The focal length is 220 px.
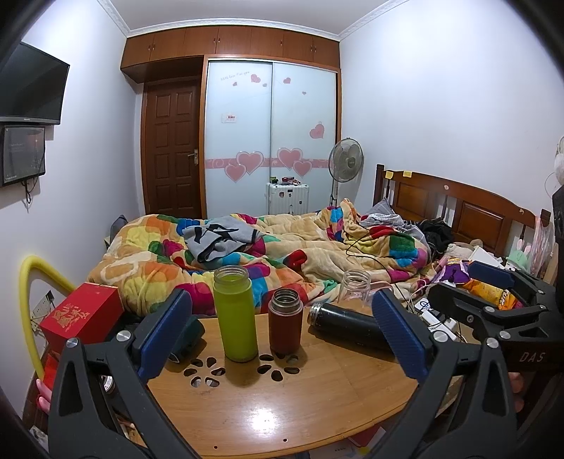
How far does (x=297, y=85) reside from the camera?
6.652ft

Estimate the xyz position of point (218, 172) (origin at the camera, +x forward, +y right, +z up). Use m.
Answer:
(2.165, -0.672, 0.584)

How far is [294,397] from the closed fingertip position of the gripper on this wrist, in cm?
27.9

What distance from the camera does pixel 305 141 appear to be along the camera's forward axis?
7.432 feet

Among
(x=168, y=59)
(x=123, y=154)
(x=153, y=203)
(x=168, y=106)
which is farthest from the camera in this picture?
(x=153, y=203)

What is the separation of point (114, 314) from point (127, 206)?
7.190 feet

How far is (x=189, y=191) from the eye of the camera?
2.65m

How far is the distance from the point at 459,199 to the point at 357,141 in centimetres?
130.0

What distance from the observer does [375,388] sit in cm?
27.3

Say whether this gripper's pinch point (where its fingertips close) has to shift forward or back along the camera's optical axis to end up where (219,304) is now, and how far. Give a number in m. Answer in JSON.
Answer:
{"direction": "forward", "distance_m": 0.179}

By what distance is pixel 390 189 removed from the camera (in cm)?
160.4

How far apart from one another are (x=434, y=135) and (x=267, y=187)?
156.5 centimetres

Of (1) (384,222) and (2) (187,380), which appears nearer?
(2) (187,380)

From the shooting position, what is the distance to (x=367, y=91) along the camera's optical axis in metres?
1.70

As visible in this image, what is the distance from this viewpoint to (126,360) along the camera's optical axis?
1.99 inches

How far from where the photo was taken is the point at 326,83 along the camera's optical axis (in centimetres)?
207.9

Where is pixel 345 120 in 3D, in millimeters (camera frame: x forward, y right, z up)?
(2172, 717, 1211)

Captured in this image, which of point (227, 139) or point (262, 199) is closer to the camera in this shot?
point (227, 139)

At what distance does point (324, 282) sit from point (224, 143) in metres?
1.86

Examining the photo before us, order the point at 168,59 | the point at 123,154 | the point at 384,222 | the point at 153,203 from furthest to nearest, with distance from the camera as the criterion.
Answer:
the point at 153,203, the point at 123,154, the point at 168,59, the point at 384,222

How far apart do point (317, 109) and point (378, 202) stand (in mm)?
1259

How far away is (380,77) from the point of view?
146.9cm

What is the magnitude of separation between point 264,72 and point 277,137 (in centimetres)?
77.1

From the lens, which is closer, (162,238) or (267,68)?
(162,238)

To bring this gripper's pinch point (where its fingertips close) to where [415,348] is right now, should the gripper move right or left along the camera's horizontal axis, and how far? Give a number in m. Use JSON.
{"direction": "right", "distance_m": 0.054}

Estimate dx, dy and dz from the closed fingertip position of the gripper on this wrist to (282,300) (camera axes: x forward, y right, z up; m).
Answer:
(0.215, 0.001, -0.085)

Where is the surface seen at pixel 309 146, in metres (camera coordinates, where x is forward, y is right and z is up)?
(2.292, 0.301, 0.910)
